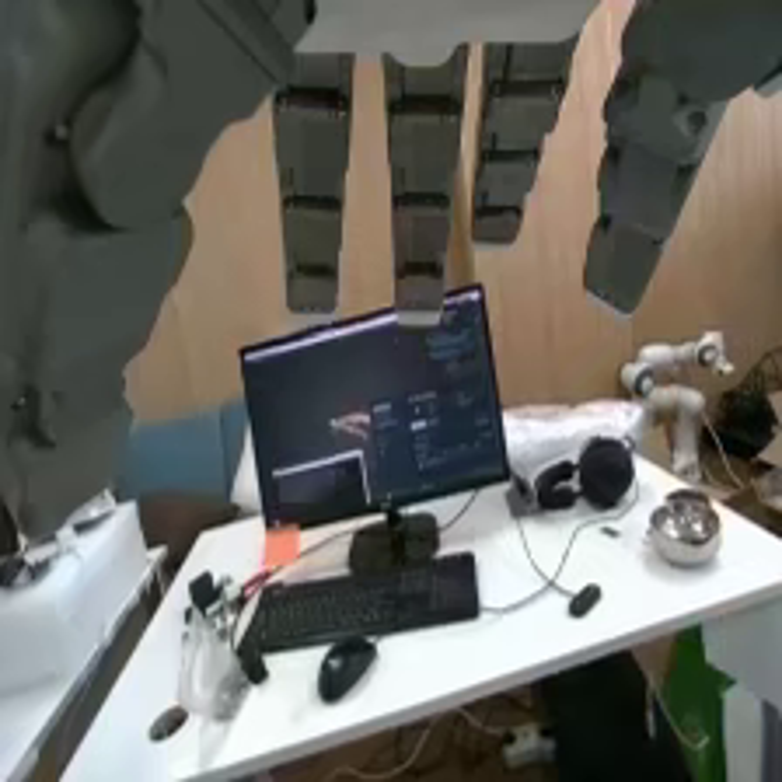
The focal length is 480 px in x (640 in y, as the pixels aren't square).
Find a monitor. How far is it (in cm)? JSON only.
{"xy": [371, 413], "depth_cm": 103.3}
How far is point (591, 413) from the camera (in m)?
1.165
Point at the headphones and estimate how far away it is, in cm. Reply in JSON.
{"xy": [605, 473], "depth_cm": 100.3}
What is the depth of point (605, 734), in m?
0.889
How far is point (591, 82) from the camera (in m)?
2.499
